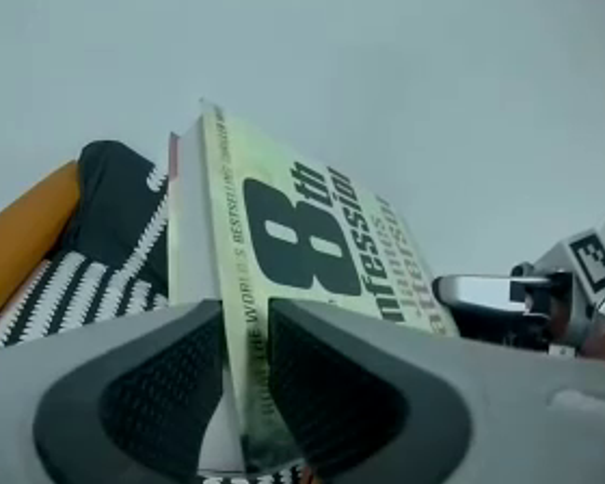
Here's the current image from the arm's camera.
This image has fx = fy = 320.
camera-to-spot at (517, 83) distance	1.03 meters.
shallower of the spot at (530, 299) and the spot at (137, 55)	The spot at (530, 299).
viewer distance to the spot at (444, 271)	1.38 meters.
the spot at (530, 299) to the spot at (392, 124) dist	0.84 meters.
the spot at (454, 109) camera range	1.01 meters.
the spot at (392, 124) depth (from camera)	0.98 meters.
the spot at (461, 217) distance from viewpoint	1.26 meters.
